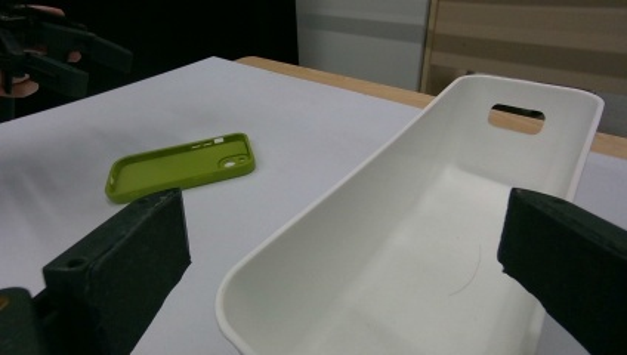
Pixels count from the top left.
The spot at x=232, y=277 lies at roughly 12.4 cm from the camera.
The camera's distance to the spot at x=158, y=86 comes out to 58.9 cm.
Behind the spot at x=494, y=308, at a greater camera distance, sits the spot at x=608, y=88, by 90.1 cm.
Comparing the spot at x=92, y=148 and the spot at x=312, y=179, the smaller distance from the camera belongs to the spot at x=312, y=179.
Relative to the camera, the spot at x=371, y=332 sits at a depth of 19.4 cm.
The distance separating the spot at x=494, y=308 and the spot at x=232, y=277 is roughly 17.0 cm.
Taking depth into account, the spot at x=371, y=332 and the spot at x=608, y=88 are 139.7 cm apart.
